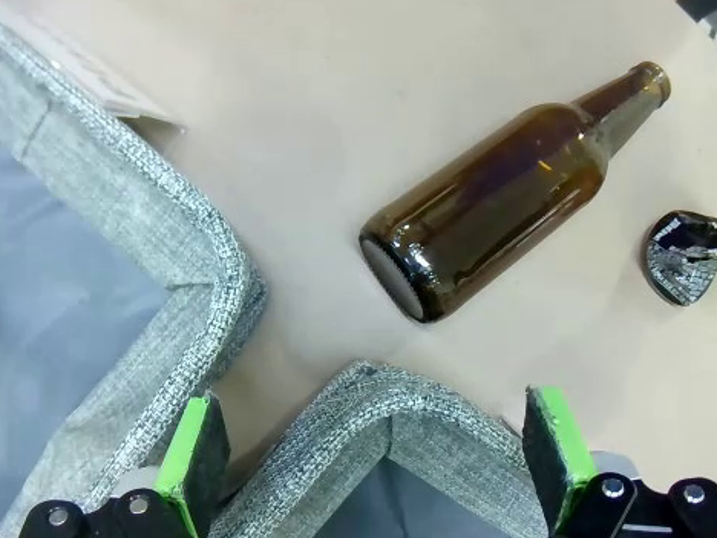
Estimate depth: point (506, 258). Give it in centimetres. 22.8 cm
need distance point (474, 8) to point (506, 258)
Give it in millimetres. 155 mm
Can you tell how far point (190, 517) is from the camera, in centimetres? 9.8 cm
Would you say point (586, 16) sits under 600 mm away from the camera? yes
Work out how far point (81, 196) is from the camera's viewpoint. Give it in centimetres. 22.7 cm
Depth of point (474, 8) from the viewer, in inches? 11.3 in
